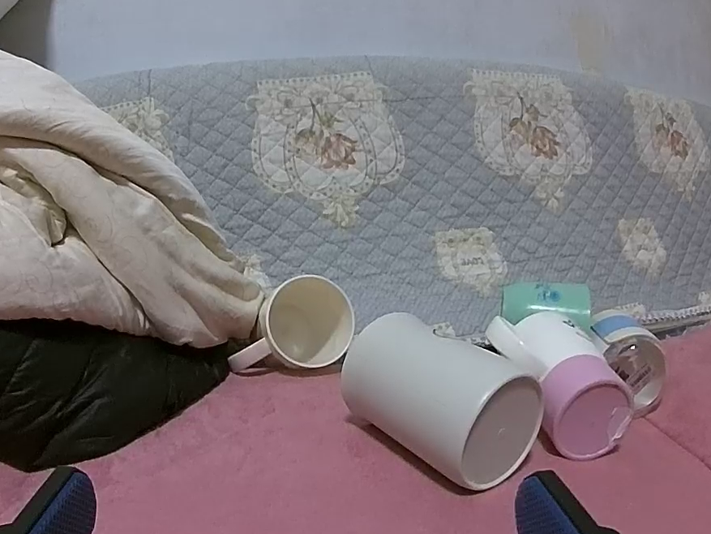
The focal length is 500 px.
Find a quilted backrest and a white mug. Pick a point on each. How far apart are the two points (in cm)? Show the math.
Quilted backrest: at (427, 186), depth ≈ 60.5 cm
White mug: at (306, 317), depth ≈ 45.4 cm
Gap in the image plane ≈ 23.1 cm
Depth gap = 60.5 - 45.4 = 15.1 cm
Total distance = sqrt(gap in the image plane^2 + depth gap^2) = sqrt(23.1^2 + 15.1^2) = 27.6 cm
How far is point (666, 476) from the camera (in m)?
0.266
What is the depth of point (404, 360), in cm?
29.3
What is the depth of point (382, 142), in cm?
60.1
